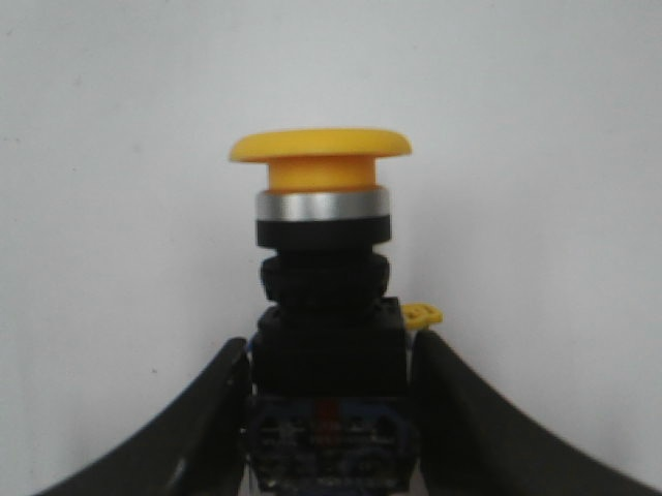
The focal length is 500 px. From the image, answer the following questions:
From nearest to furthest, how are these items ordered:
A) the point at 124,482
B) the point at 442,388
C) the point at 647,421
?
the point at 124,482 → the point at 442,388 → the point at 647,421

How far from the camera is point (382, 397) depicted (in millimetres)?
94

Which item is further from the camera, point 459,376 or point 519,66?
point 519,66

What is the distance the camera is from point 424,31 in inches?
5.51

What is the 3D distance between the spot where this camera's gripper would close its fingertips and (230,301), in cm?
4.0

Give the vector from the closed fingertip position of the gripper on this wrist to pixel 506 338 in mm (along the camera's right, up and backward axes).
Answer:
(46, 4, -22)

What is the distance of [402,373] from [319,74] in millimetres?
86

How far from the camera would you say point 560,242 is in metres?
0.14

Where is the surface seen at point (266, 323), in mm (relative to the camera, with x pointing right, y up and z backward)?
(-13, -17, -99)

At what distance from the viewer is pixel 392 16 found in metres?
0.14

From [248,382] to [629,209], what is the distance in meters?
0.11

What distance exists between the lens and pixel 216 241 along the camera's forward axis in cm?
14.1

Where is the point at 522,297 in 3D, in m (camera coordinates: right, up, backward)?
(0.051, -0.016, -0.139)

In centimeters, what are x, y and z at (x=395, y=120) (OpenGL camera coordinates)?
(1.7, 3.2, -14.0)

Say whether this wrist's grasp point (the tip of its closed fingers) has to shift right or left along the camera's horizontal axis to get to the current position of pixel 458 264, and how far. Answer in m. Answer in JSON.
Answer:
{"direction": "right", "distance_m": 0.033}

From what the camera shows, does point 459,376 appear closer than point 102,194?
Yes

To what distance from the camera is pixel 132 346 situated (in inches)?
5.51

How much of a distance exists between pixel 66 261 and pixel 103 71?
5.3 cm

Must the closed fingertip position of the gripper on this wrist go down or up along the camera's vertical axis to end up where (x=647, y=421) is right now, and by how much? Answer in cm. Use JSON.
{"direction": "down", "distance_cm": 1.8}

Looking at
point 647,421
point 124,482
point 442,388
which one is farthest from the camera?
point 647,421

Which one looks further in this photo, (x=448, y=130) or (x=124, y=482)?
(x=448, y=130)

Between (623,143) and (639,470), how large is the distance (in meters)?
0.09

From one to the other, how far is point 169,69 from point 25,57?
0.130 ft

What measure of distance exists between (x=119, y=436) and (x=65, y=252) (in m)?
0.05

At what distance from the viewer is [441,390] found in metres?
0.09

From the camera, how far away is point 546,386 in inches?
5.49

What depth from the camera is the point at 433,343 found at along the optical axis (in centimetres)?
10.7
